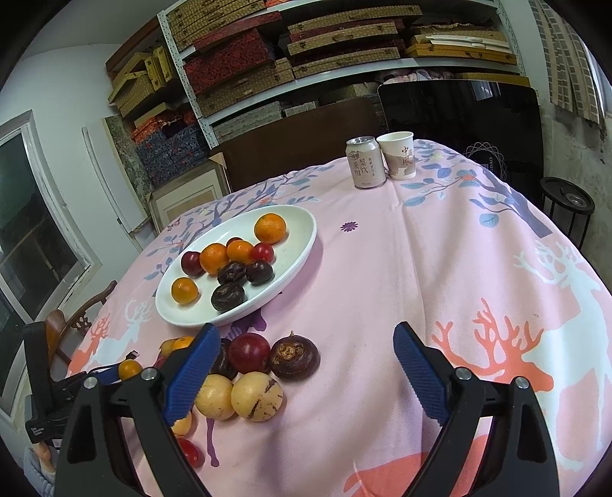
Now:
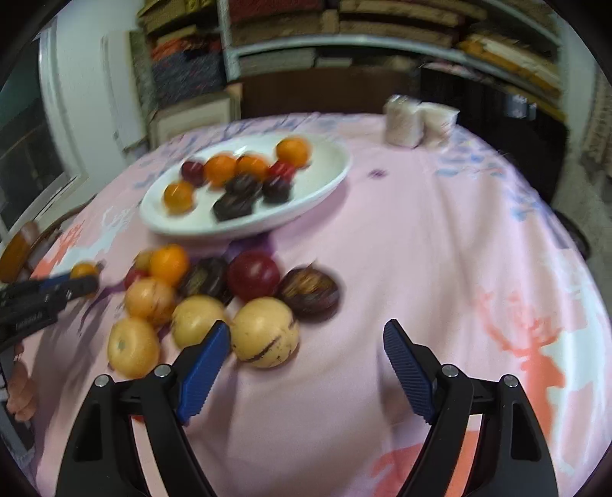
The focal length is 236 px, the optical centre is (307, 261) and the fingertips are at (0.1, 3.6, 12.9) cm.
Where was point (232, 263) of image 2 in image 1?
[230, 346]
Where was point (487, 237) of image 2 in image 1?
[451, 264]
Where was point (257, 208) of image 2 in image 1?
[247, 291]
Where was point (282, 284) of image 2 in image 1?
[271, 355]
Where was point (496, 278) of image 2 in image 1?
[460, 305]
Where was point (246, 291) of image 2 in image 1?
[243, 366]
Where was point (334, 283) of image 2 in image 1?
[307, 349]
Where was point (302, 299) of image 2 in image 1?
[284, 366]
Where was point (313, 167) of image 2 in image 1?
[290, 238]
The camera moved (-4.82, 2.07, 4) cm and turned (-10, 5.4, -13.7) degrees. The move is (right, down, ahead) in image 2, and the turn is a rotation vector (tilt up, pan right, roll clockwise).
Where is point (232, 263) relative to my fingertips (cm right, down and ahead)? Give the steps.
In image 1: (230, 346)
Lens distortion: too large to triangulate
Depth ≈ 15.2 cm
Right of the camera ≈ -5.0 cm
Down from the camera ≈ 0.2 cm
Offset = (right, down, depth) - fingertips = (-5.0, 0.2, 15.2) - (0.1, 3.6, 12.9) = (-5.1, -3.4, 2.3) cm
Would the fingertips close on that exact spot? no
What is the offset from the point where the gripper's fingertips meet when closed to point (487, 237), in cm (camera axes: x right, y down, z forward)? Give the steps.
In image 1: (451, 264)
Lens distortion: too large to triangulate
Depth ≈ 17.6 cm
Right of the camera ≈ 17.1 cm
Down from the camera ≈ -2.3 cm
Offset = (right, down, depth) - fingertips = (17.1, -2.3, 17.6) - (0.1, 3.6, 12.9) = (17.0, -5.9, 4.7) cm
Would the fingertips close on that exact spot? no
